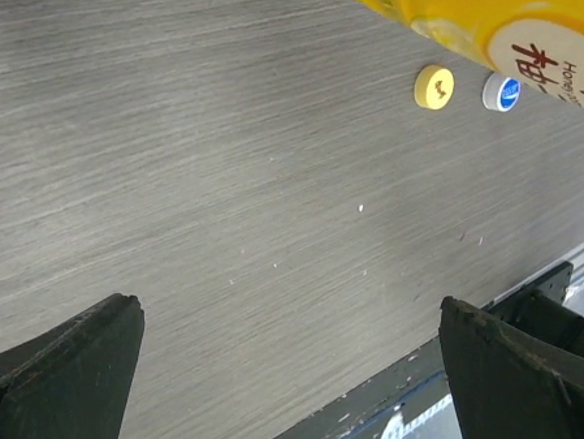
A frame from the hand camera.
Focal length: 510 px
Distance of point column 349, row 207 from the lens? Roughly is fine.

38 cm

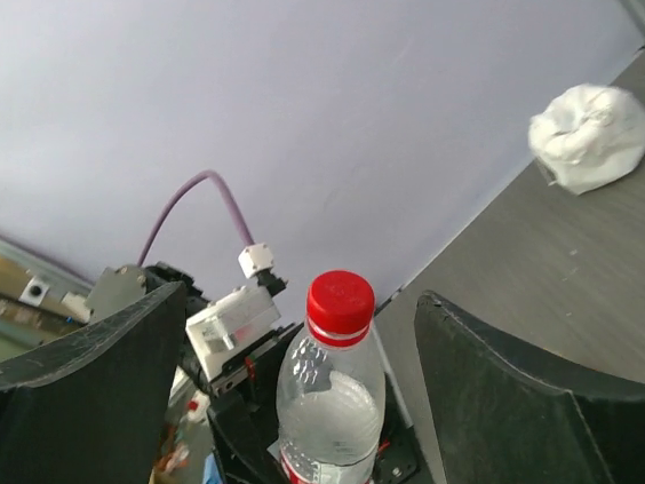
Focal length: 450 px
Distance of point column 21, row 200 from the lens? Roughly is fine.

80 cm

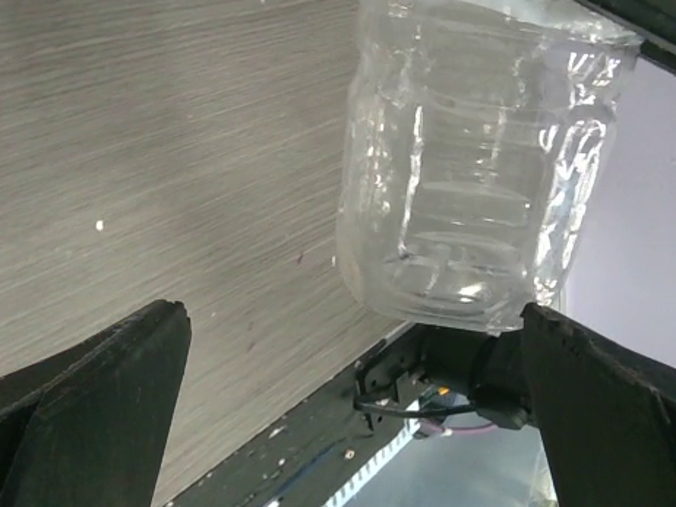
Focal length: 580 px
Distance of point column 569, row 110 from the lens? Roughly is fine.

12 cm

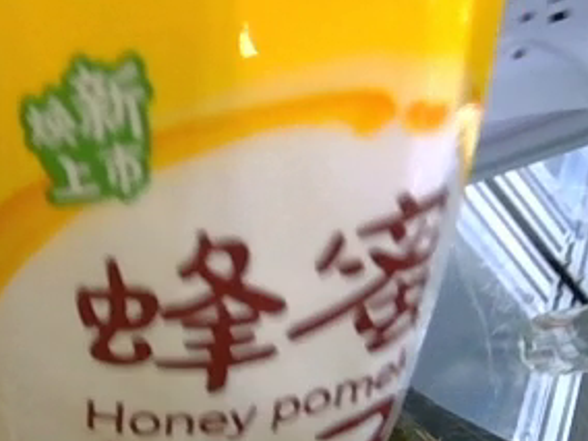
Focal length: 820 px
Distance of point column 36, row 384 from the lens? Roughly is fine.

7 cm

